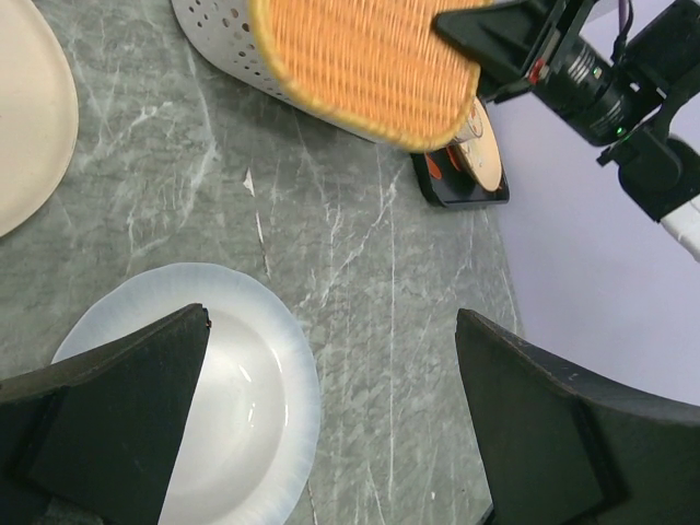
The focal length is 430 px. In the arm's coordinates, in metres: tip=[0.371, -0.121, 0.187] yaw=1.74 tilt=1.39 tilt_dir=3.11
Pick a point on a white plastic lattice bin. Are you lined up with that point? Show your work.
White plastic lattice bin: at (217, 26)
Where the gripper would land if lowered vertically: (122, 370)
Gap right in the image: about -0.010 m (measured in the arm's xy plane; from this camera angle, the point appears right of the landing spot)
Gap up in the image: about 0.244 m
Image right, in the arm's axes = (cos(yaw), sin(yaw)) = (cos(1.74), sin(1.74)) = (-0.168, 0.986)
Image up, in the arm's axes = (-sin(yaw), cos(yaw)) = (-0.986, -0.168)
Move = gap right * image right + gap up * image up = -0.010 * (-0.168, 0.986) + 0.244 * (-0.986, -0.168) = (-0.239, -0.051) m
Target = tip + move = (0.371, -0.121) + (-0.239, -0.051) = (0.132, -0.172) m
Distance to move = sqrt((-0.239)^2 + (-0.051)^2) = 0.244 m
Lined up (within 0.02 m)? 0.244 >= 0.02, so no
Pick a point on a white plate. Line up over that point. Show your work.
White plate: at (244, 462)
Where the gripper would land if lowered vertically: (122, 370)
Gap right in the image: about 0.086 m
Gap up in the image: about -0.049 m
Image right, in the arm's axes = (cos(yaw), sin(yaw)) = (cos(1.74), sin(1.74)) = (-0.168, 0.986)
Image up, in the arm's axes = (-sin(yaw), cos(yaw)) = (-0.986, -0.168)
Move = gap right * image right + gap up * image up = 0.086 * (-0.168, 0.986) + (-0.049) * (-0.986, -0.168) = (0.034, 0.093) m
Target = tip + move = (0.371, -0.121) + (0.034, 0.093) = (0.405, -0.028) m
Distance to move = sqrt(0.034^2 + 0.093^2) = 0.099 m
Lined up already (within 0.02 m)? 0.099 >= 0.02, so no
